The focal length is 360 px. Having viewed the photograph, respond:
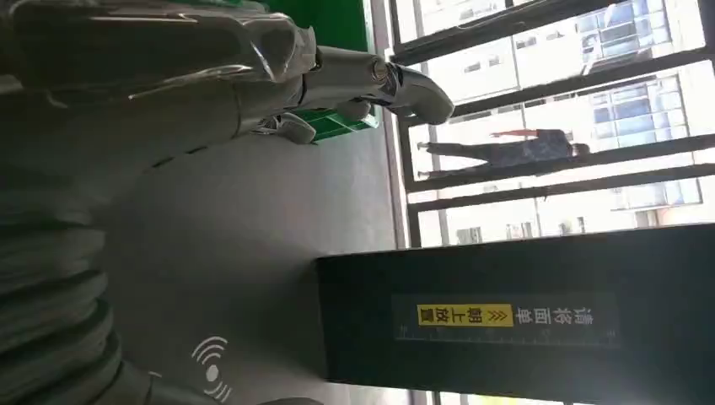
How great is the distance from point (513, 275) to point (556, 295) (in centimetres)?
2.7

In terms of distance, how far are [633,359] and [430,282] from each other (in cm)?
12.3

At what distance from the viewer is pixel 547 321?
0.222 m

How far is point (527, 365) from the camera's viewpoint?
0.740ft

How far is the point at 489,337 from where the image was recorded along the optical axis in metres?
0.238

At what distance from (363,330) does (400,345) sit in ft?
0.107

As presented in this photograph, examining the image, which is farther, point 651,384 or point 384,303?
point 384,303

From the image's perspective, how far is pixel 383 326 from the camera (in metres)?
0.276

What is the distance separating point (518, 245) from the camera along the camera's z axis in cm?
23.4

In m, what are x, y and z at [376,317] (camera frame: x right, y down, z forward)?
(0.008, 0.083, 0.279)

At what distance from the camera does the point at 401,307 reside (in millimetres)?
270

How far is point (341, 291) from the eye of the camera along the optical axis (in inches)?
11.70

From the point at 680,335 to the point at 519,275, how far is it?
83 millimetres

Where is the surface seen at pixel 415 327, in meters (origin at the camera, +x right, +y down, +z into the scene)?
(0.035, 0.086, 0.263)

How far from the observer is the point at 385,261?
0.919 ft

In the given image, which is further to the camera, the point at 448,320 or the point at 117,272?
the point at 448,320

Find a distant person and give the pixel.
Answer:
(515,148)
